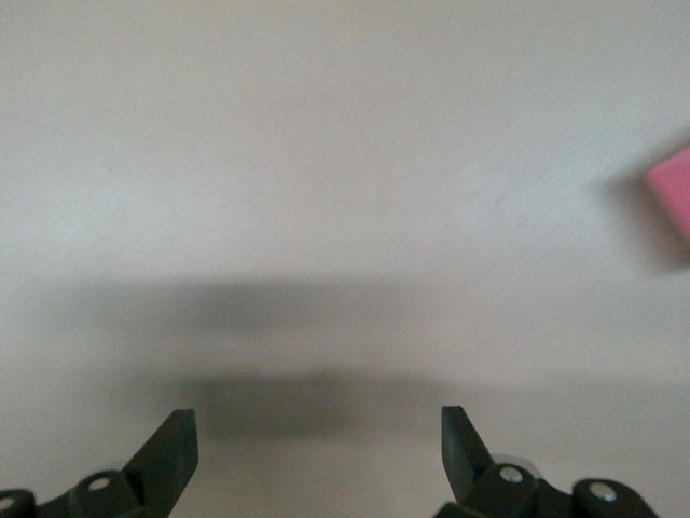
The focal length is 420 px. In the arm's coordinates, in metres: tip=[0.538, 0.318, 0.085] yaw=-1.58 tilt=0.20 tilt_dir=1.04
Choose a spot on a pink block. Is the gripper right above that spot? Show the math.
Pink block: at (670, 178)
Where the gripper would land: (354, 357)
Gap right in the picture ≈ 0.163 m
Gap up in the picture ≈ 0.098 m
Picture right, in the arm's axes = (cos(yaw), sin(yaw)) = (cos(-1.58), sin(-1.58)) = (-0.009, -1.000)
Picture up, in the arm's axes = (-sin(yaw), cos(yaw)) = (1.000, -0.009)
Move = gap right * picture right + gap up * picture up = 0.163 * (-0.009, -1.000) + 0.098 * (1.000, -0.009) = (0.097, -0.164) m
Goal = tip + move = (0.538, 0.318) + (0.097, -0.164) = (0.635, 0.154) m
Length of the move = sqrt(0.097^2 + (-0.164)^2) = 0.191 m
Lined up (within 0.02 m)? 0.191 >= 0.02, so no
